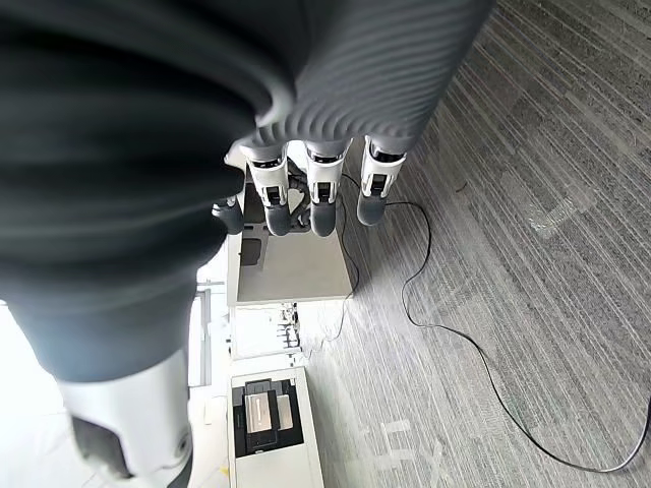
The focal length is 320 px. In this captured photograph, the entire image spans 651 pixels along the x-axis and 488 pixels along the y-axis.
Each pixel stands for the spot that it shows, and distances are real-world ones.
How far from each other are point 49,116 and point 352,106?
0.06 meters

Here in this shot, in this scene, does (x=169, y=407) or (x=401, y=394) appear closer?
(x=169, y=407)

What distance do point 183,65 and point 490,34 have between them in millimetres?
1227

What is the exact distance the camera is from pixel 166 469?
67 mm

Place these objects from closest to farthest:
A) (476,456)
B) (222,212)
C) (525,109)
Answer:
(222,212) → (525,109) → (476,456)

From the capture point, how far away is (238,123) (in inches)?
2.37

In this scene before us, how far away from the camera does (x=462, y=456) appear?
1102 millimetres

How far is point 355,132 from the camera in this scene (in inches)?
3.71

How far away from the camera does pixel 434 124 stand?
3.996ft

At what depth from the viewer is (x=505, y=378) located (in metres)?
0.93

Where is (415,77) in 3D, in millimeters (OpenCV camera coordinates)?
(25, -43, 76)

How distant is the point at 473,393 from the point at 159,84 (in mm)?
1236

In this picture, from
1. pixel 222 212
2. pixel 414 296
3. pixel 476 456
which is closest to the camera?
pixel 222 212

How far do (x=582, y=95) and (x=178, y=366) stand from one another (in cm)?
97.1

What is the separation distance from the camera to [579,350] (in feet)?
2.41

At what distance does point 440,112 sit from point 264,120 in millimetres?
1324

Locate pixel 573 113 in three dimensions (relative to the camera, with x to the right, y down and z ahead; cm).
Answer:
(59.6, -33.4, 71.9)

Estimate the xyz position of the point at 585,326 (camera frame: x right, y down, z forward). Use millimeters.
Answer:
(623, 148, 721)

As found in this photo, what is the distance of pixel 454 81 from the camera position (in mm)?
1104

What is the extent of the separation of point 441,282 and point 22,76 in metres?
1.27

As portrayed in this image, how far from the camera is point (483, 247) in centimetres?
99.7

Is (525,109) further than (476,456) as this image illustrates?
No

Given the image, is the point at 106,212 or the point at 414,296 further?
the point at 414,296
